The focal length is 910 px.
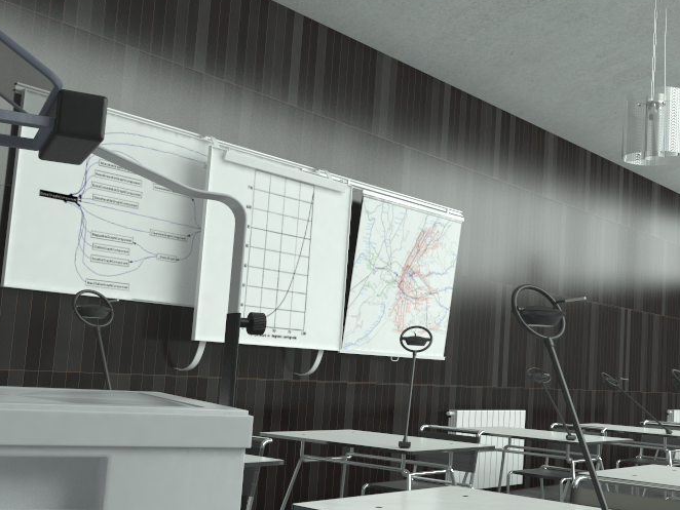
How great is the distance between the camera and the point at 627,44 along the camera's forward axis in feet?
23.3

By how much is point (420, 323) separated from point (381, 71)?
1.86 meters

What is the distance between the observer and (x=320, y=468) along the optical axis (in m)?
5.96

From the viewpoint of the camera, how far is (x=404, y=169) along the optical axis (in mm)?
6747

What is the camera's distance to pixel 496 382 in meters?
7.59

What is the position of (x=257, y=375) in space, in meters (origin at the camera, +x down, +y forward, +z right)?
(0.73, 5.55, -0.50)

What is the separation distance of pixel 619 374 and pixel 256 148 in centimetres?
543

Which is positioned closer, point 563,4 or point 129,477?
point 129,477

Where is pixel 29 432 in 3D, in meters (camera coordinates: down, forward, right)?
(0.21, 1.09, -0.37)

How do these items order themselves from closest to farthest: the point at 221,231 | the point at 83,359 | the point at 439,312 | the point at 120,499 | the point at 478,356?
1. the point at 120,499
2. the point at 83,359
3. the point at 221,231
4. the point at 439,312
5. the point at 478,356

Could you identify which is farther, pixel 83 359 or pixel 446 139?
pixel 446 139

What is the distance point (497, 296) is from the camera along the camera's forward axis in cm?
764

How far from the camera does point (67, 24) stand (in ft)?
15.4

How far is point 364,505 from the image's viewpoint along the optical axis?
7.34 ft

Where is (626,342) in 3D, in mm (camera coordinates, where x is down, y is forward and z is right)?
(921, 9521, 3019)

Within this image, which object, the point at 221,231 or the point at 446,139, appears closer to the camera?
the point at 221,231

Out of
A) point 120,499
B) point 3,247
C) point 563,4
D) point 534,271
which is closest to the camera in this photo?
point 120,499

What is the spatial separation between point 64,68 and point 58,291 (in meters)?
1.14

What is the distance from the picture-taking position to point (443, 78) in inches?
282

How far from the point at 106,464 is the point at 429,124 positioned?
6.11m

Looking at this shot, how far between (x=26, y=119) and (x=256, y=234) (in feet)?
13.1

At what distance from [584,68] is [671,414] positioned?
4.80 meters

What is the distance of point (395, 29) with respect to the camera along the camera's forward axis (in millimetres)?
6376
